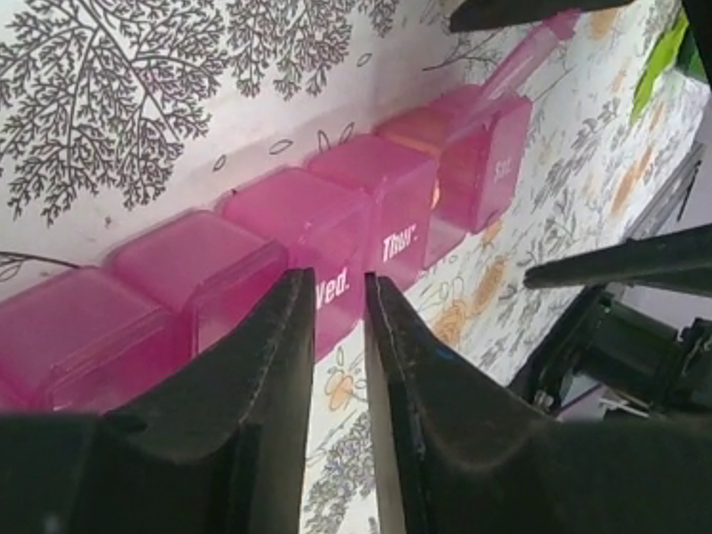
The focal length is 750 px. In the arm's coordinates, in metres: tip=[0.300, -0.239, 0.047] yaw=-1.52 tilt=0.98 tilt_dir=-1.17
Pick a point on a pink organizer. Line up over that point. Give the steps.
Pink organizer: pixel (199, 266)
Where the gripper would land: (224, 234)
Error right in the image ≈ -0.022 m
Error up in the image ≈ 0.013 m (as if seen from straight overhead; perspective puts the point's pixel below the landing spot)
Image right, in the arm's axes = (cos(yaw), sin(yaw)) = (cos(-1.52), sin(-1.52)) = (0.051, -0.999)
Image up, in the arm's axes = (-sin(yaw), cos(yaw)) = (0.999, 0.051)
Move = error right × image right + error up × image up = -0.022 × (0.051, -0.999) + 0.013 × (0.999, 0.051) = (0.012, 0.023) m
New position = tip + move = (0.300, -0.239) + (0.012, 0.023) = (0.312, -0.216) m
Length of the move = √(0.012² + 0.023²) = 0.026 m
Lined up to begin with (within 0.02 m)? 0.026 ≥ 0.02, so no
